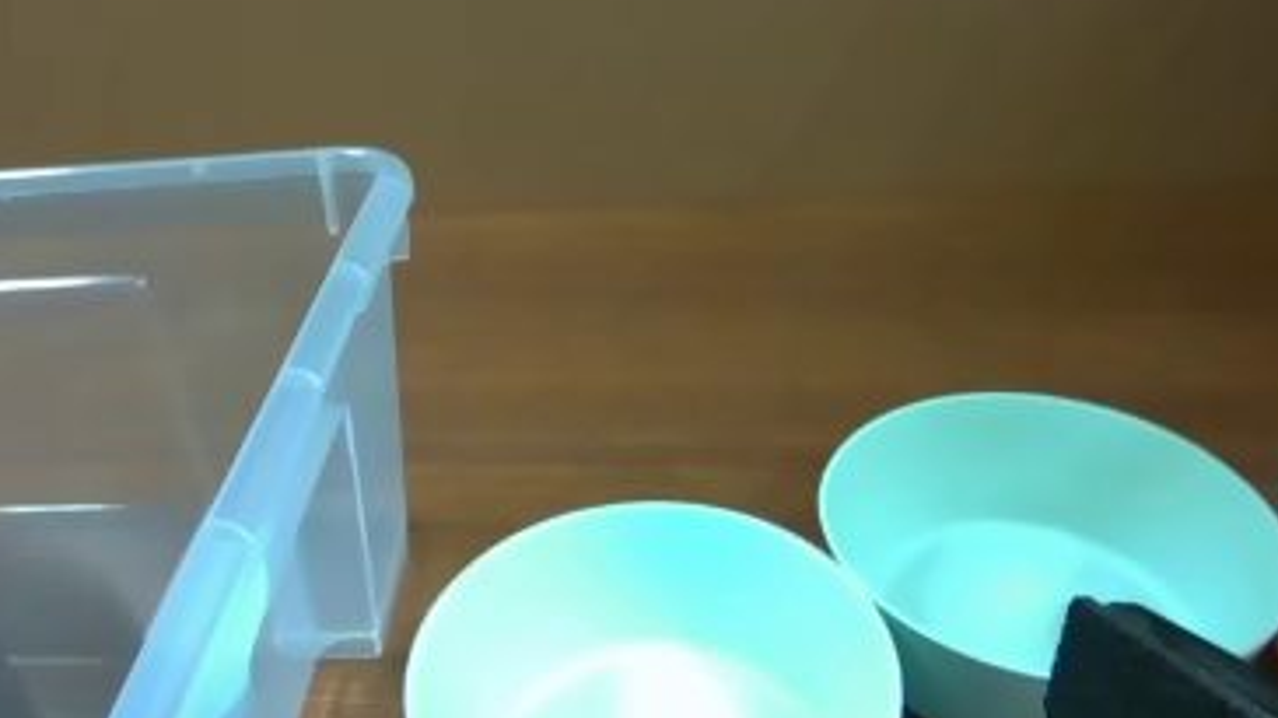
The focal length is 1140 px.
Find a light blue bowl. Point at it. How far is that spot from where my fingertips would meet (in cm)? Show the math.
Where the fingertips would meet: at (537, 651), depth ≈ 9.5 cm
Light blue bowl: at (656, 670), depth ≈ 32.7 cm
Forward = object depth − fingertip depth = 32.7 − 9.5 = 23.2 cm
Right of the fingertips ≈ 3.4 cm
Down from the fingertips ≈ 9.1 cm
Total distance = √(forward² + right² + down²) = √(23.2² + 3.4² + 9.1²) = 25.2 cm
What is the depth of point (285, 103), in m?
0.625
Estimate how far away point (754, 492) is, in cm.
40.4
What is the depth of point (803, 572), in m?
0.306
